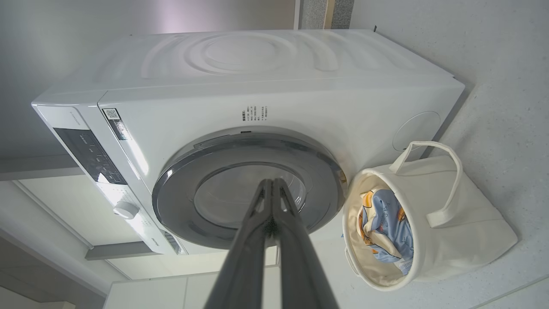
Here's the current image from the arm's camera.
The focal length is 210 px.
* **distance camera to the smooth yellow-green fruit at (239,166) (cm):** Not in view
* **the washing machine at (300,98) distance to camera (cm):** 38.7
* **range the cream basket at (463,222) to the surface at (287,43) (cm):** 57.8
